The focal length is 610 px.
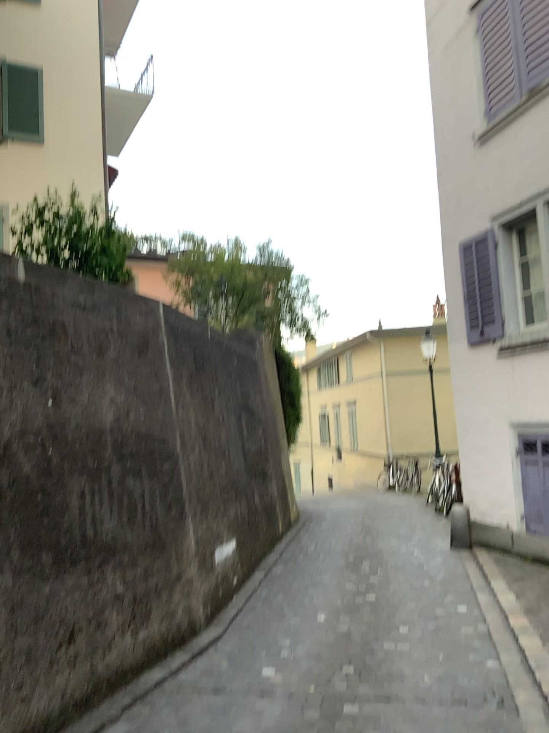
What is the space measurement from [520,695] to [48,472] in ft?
10.1

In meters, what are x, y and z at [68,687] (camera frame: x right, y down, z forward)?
(-1.15, 1.79, 3.38)

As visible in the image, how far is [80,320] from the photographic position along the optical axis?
4.11m

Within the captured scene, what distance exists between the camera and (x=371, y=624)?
4.83 m

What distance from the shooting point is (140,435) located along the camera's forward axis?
4.60 metres

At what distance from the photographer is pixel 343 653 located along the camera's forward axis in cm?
429

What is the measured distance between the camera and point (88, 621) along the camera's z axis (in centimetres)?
365

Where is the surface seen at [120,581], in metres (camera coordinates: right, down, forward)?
(-1.03, 1.43, 4.03)

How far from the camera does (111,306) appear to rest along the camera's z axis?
4445mm

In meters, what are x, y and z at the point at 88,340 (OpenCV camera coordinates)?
(-1.28, -0.16, 4.17)

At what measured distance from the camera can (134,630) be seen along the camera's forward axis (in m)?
4.07

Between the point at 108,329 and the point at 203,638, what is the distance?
8.17 feet

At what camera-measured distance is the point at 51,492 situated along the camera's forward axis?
3.54m

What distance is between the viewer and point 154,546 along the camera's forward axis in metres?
4.57
